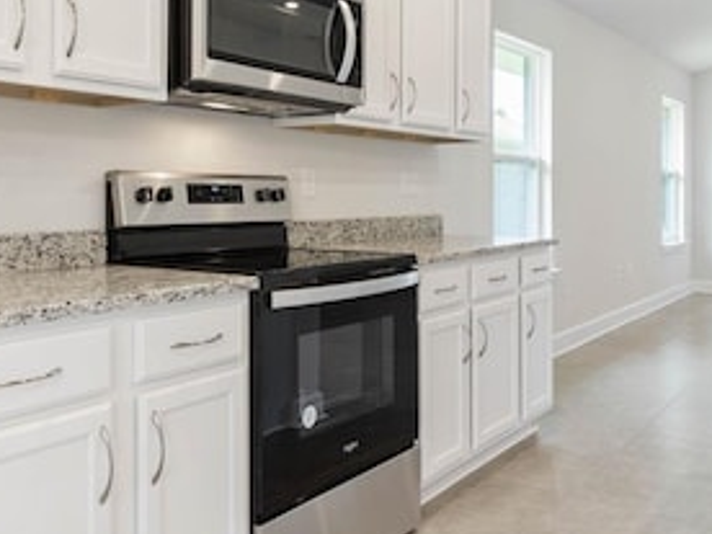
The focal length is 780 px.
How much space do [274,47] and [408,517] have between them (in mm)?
1550

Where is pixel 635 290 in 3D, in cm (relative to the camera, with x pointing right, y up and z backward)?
(249, -19, -705)

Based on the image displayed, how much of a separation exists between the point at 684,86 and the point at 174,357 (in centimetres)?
794

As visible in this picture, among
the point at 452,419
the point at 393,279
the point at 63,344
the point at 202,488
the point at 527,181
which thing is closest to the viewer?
the point at 63,344

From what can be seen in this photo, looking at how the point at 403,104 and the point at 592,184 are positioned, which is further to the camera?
the point at 592,184

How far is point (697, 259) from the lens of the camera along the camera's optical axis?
874 cm

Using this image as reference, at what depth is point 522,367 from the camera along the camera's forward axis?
3.36m

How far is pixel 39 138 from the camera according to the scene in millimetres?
2073

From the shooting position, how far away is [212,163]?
8.61ft

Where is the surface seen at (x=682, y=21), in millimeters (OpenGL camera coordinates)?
(2704, 2046, -6409)

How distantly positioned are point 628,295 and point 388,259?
5.05 metres

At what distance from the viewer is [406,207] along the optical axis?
12.3ft

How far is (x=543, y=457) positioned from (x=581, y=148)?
310 cm

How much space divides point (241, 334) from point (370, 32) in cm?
145

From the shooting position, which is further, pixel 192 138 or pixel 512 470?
pixel 512 470

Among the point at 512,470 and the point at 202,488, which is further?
the point at 512,470

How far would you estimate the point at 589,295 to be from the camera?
605cm

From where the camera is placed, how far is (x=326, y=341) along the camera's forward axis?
7.10 feet

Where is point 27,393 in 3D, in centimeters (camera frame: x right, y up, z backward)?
(-62, -23, -146)

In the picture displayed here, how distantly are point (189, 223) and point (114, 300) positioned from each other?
34.1 inches

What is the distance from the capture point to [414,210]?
3.82 meters

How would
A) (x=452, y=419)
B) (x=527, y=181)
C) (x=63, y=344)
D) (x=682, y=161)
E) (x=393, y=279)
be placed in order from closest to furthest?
(x=63, y=344)
(x=393, y=279)
(x=452, y=419)
(x=527, y=181)
(x=682, y=161)

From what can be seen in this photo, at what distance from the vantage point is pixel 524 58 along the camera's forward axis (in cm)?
515
